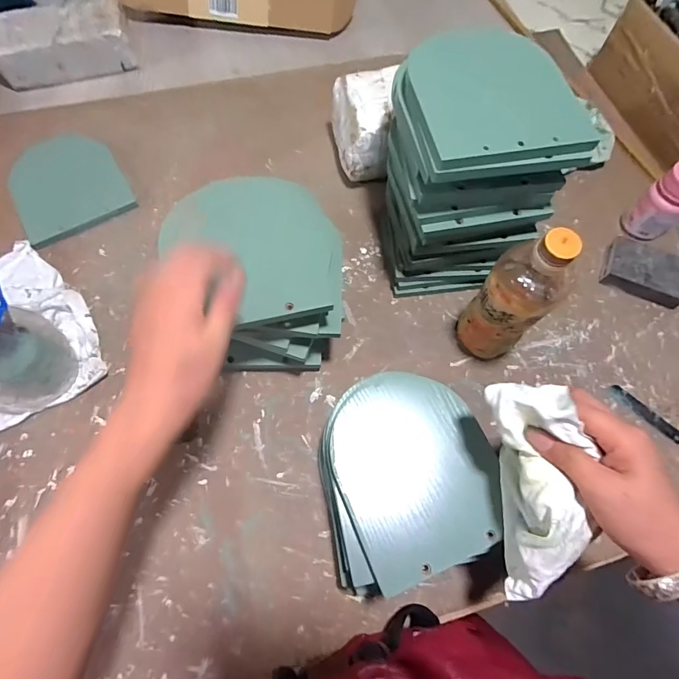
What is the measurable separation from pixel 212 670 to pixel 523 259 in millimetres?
483

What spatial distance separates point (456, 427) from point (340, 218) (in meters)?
0.35

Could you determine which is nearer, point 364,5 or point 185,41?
point 185,41

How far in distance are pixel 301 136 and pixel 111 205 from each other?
306 mm

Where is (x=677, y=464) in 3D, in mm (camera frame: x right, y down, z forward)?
(395, 146, 466)

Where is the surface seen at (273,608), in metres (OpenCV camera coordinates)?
(-0.065, 0.266, 0.394)

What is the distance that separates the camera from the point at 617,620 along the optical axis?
3.286ft

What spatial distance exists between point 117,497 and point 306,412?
24.3 cm

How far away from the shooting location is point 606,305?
54.8 cm

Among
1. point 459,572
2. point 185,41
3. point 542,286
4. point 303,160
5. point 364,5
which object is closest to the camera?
point 542,286

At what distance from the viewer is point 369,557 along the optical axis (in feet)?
1.13

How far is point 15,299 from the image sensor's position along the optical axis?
0.51m

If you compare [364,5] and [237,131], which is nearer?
[237,131]

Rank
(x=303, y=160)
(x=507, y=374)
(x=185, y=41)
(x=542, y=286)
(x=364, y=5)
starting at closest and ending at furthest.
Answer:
(x=542, y=286), (x=507, y=374), (x=303, y=160), (x=185, y=41), (x=364, y=5)

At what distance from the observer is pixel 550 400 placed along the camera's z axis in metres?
0.28

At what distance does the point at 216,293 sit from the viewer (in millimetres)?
286

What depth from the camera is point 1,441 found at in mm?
449

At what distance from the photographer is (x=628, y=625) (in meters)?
0.98

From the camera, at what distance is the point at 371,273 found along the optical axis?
554mm

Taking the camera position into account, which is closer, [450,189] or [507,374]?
[450,189]

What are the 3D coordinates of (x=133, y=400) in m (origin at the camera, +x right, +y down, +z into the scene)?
(-0.135, 0.040, 0.262)

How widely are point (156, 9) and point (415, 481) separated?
0.93m

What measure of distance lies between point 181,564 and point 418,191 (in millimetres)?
446
